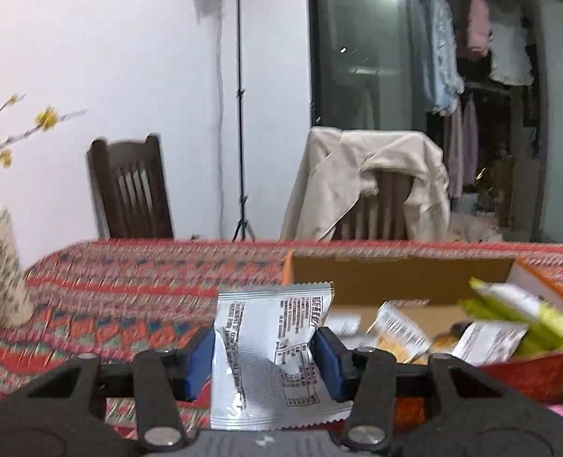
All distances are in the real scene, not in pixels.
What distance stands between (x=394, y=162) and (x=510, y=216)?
3.131 meters

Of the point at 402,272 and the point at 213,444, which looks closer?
the point at 213,444

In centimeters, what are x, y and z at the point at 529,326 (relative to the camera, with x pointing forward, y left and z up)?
(25.8, -23.5, -8.8)

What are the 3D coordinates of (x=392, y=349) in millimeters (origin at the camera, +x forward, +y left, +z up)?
(283, -98, -104)

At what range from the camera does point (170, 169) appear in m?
1.271

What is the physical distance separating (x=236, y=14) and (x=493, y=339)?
1.885 metres

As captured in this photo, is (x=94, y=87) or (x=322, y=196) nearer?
(x=94, y=87)

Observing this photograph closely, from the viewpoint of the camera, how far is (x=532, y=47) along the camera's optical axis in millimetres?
2236

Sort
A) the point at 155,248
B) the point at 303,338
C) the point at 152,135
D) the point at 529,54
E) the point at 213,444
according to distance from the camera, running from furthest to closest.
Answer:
the point at 529,54
the point at 152,135
the point at 155,248
the point at 303,338
the point at 213,444

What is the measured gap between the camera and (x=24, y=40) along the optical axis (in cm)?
46.7

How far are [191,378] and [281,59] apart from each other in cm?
191.5

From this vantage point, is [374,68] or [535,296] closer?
[535,296]

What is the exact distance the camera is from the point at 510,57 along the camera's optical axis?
2.321m

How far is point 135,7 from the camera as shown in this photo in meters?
0.905

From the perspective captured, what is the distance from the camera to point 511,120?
324.9cm

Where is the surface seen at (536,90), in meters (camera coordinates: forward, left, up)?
(2.495, -2.454, 1.359)

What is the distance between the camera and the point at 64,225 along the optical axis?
66.2 cm

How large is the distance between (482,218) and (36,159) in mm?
3911

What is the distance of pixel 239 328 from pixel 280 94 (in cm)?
181.9

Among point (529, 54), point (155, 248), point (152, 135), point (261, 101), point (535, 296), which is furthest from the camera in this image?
point (529, 54)

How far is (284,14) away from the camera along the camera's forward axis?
5.534 feet

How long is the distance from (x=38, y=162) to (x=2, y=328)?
0.372 meters

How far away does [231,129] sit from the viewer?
1.757m
